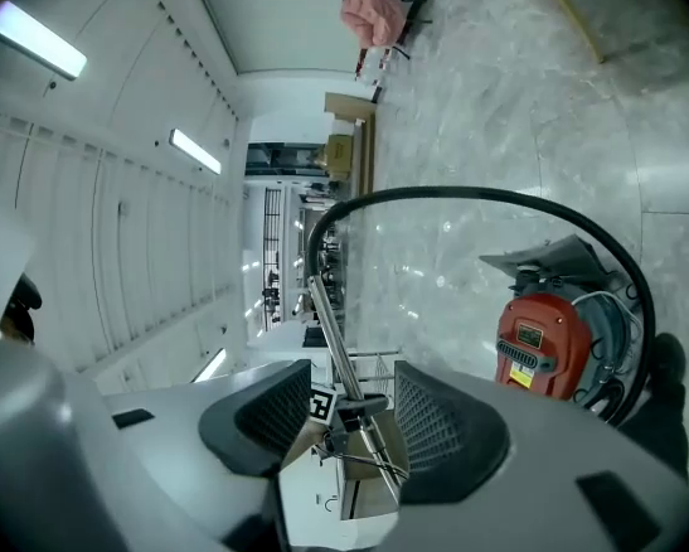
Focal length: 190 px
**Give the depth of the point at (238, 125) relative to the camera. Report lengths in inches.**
Approximately 123.9 inches.

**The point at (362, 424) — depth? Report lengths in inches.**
14.0 inches, roughly.

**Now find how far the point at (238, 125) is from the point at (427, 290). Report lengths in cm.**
476.6 centimetres or so.

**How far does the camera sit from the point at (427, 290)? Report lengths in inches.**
It's roughly 59.9 inches from the lens.

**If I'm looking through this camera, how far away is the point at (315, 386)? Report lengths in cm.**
I'd estimate 34.5 centimetres.

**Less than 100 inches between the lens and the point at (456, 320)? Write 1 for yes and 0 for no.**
1

